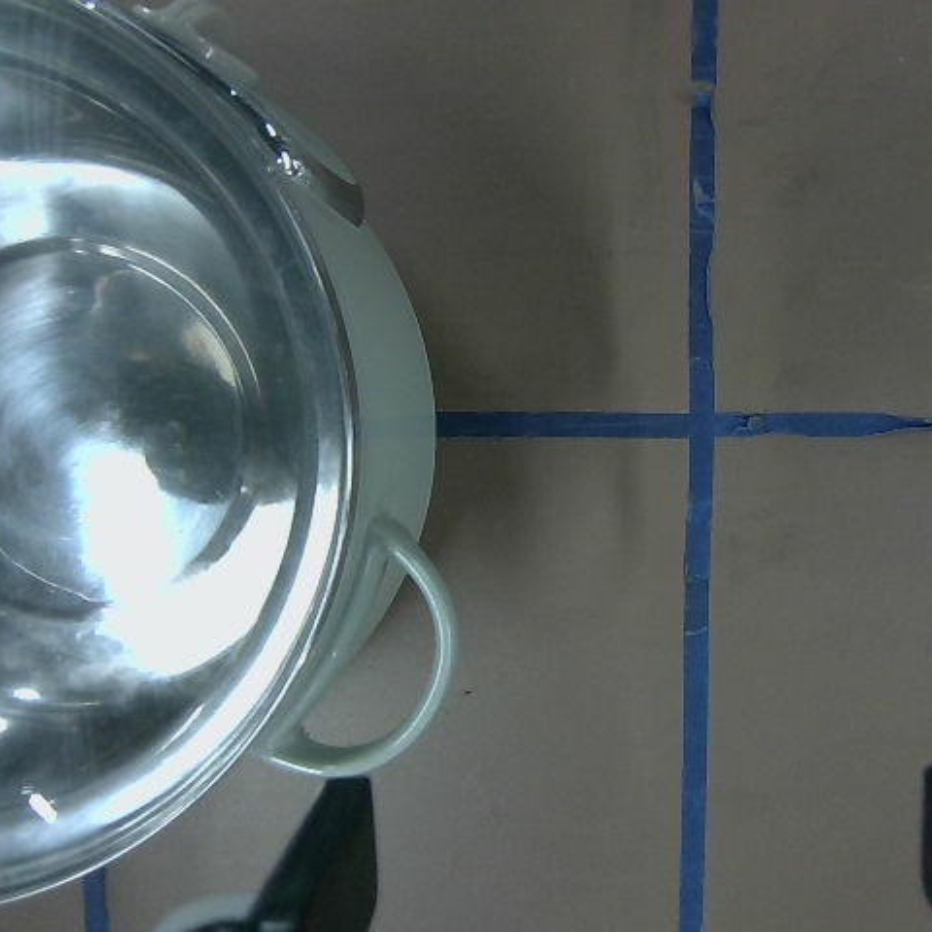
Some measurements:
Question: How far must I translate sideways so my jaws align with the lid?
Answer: 6.3in left.

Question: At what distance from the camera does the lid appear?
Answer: 12.2in.

